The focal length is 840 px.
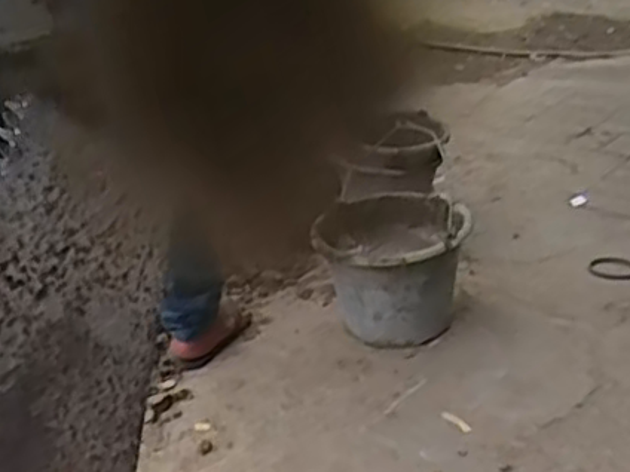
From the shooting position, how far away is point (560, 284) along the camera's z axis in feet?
5.579

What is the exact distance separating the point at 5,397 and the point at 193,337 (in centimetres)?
119.9

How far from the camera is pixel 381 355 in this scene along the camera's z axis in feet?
4.713

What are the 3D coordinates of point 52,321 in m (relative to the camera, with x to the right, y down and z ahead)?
(-0.083, 0.027, 0.271)

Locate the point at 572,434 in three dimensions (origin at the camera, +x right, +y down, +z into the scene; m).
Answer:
(0.372, 0.286, 1.205)

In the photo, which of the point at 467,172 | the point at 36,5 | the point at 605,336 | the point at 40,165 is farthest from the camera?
the point at 467,172

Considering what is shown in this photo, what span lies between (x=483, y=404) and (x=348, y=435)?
0.709 ft

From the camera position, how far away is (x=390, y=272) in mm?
1360

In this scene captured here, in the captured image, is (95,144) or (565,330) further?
(95,144)

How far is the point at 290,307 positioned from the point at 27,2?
88.7 centimetres

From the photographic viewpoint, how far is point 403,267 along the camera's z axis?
1345 millimetres

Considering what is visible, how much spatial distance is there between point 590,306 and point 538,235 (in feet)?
1.121

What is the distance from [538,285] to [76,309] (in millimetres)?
1540

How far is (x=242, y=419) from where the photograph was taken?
128.7cm

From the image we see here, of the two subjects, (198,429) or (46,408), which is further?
(198,429)

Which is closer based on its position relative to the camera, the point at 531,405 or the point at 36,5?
the point at 531,405

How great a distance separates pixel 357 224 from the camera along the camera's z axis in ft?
5.061

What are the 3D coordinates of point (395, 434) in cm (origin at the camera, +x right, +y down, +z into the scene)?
(11.9, 29.0, 123.0)

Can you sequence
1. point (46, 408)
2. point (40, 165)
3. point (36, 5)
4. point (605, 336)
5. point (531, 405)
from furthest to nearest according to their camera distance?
point (36, 5) > point (605, 336) > point (531, 405) > point (40, 165) > point (46, 408)

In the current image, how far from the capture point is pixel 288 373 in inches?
55.61

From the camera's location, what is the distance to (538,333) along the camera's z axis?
4.704 feet

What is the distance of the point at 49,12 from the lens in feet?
6.199

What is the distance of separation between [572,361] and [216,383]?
0.581 m
